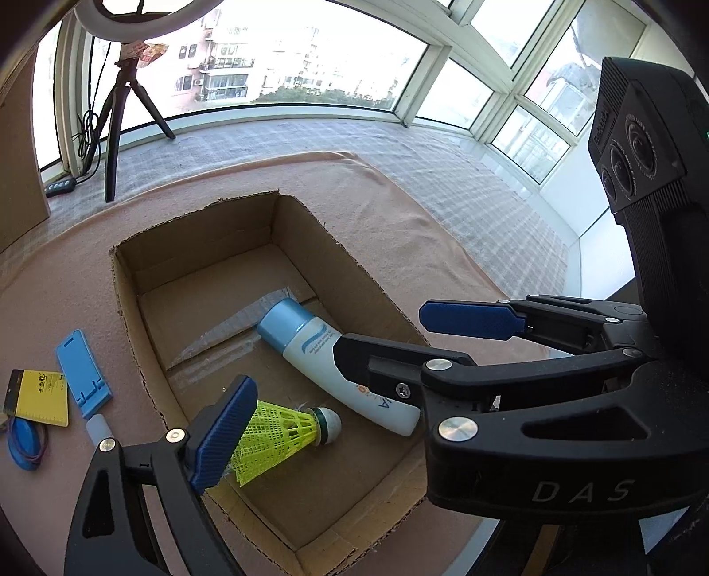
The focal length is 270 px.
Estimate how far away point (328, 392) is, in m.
0.195
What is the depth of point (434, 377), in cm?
6.4
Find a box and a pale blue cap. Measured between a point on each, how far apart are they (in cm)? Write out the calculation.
Box: pixel (198, 278), depth ≈ 22.0 cm
Pale blue cap: pixel (284, 321), depth ≈ 20.2 cm
Offset across the image ≈ 9.7 cm
Depth offset = 22.0 − 20.2 = 1.8 cm
Distance = √(offset across the image² + depth offset²) = √(9.7² + 1.8²) = 9.9 cm
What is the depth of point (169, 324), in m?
0.187
